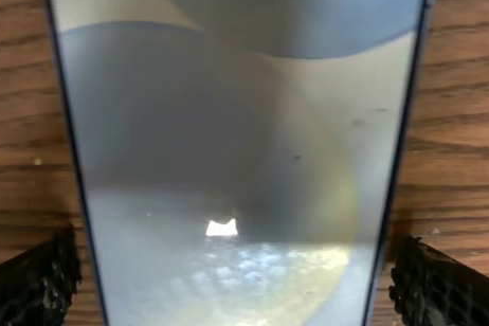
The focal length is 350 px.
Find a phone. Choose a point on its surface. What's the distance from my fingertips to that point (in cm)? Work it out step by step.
Where the fingertips would meet: at (235, 258), depth ≈ 9.5 cm
Phone: at (236, 47), depth ≈ 7.7 cm
Forward = object depth - fingertip depth = 7.7 - 9.5 = -1.8 cm
Right of the fingertips ≈ 0.0 cm
Down from the fingertips ≈ -5.4 cm
Straight-line distance = √(forward² + right² + down²) = √((-1.8)² + 0.0² + (-5.4)²) = 5.7 cm
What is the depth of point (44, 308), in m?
0.084
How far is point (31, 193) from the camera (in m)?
0.089
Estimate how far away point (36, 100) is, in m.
0.080
